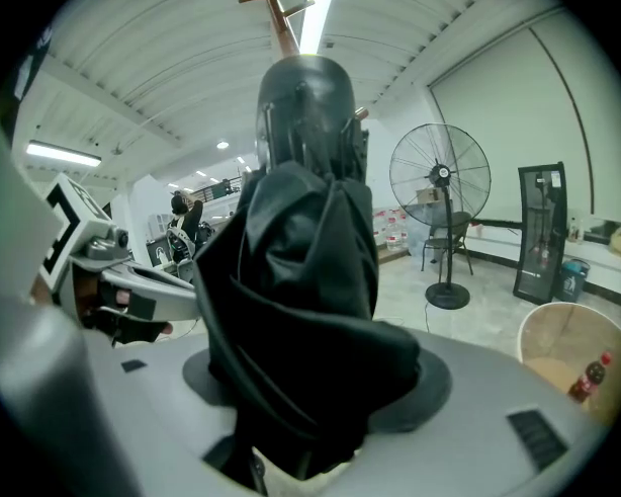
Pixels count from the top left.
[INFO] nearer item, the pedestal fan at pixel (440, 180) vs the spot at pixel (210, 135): pedestal fan at pixel (440, 180)
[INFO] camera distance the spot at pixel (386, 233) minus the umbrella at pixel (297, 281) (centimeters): 228.1
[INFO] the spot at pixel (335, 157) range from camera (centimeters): 11.1
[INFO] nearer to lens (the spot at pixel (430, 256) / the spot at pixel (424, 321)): spot at pixel (424, 321)
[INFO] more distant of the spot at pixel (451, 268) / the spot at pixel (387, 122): spot at pixel (387, 122)
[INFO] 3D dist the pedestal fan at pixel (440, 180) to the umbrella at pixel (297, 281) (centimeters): 136.7
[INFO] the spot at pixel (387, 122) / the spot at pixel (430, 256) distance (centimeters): 257.4
